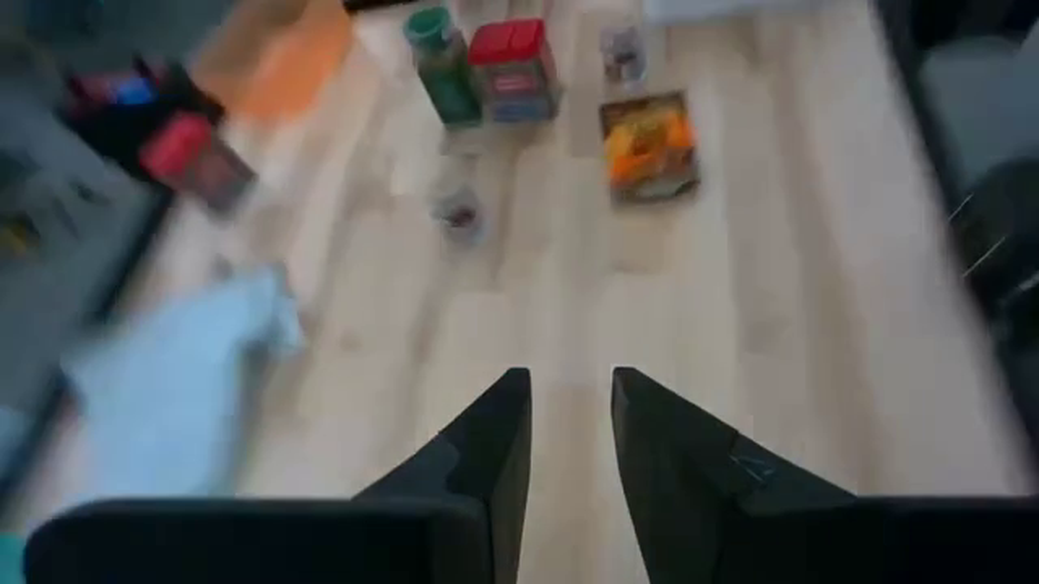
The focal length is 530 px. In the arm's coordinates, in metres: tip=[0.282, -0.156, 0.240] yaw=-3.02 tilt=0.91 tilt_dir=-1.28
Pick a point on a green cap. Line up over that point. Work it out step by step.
Green cap: at (427, 26)
Where the gripper would land: (630, 535)
Offset right in the image ≈ -0.128 m
Offset up in the image ≈ 0.392 m
Image right, in the arm's axes = (cos(yaw), sin(yaw)) = (cos(-3.02), sin(-3.02)) = (-0.993, -0.121)
Image up, in the arm's axes = (-sin(yaw), cos(yaw)) = (0.121, -0.993)
Move = offset right × image right + offset up × image up = -0.128 × (-0.993, -0.121) + 0.392 × (0.121, -0.993) = (0.175, -0.374) m
Target = tip + move = (0.282, -0.156) + (0.175, -0.374) = (0.457, -0.530) m
Distance to move = √(0.175² + (-0.374)²) = 0.413 m
Lined up already (within 0.02 m)? 0.413 ≥ 0.02, so no
